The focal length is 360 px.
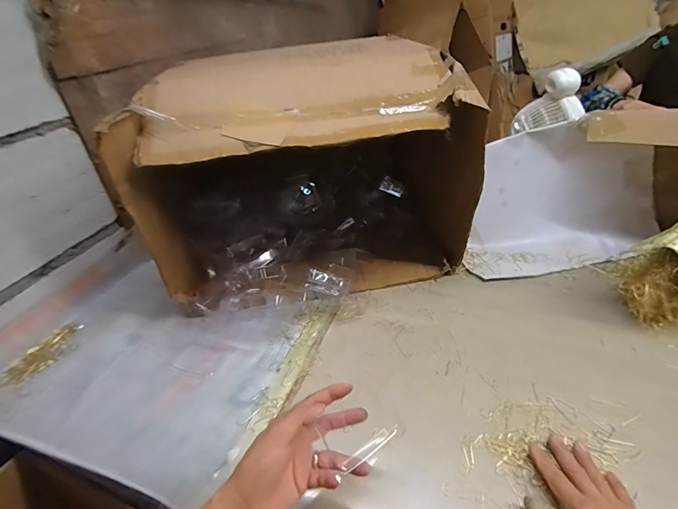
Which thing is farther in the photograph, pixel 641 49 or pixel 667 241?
pixel 641 49

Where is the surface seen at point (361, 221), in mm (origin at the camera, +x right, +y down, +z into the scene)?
(54, -79, 868)

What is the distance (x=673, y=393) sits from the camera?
0.46m

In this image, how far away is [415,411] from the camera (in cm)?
48.3

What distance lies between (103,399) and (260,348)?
239mm

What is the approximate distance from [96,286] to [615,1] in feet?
7.95

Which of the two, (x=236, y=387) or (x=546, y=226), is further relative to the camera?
(x=546, y=226)

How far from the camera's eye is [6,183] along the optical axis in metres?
0.59

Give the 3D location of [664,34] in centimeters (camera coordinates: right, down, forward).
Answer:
(105.5, -71.4, 117.1)

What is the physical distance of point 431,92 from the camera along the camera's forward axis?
0.61m

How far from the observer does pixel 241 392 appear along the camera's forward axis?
534 mm

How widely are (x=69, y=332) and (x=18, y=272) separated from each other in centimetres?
13.4

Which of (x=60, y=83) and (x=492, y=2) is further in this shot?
(x=492, y=2)

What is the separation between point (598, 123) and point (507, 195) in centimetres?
19.8

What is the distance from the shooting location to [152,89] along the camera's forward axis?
25.05 inches

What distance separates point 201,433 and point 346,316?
287 mm

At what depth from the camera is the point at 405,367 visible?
1.792 ft

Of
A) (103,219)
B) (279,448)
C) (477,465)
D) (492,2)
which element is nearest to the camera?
(279,448)

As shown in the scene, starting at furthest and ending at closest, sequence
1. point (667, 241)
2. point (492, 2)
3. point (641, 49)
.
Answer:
point (492, 2)
point (641, 49)
point (667, 241)

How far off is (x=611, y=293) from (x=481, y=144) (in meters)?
0.35

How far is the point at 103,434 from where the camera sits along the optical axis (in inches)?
19.44

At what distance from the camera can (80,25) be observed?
0.64 m

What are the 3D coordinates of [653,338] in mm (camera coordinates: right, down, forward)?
(469, 126, 538)
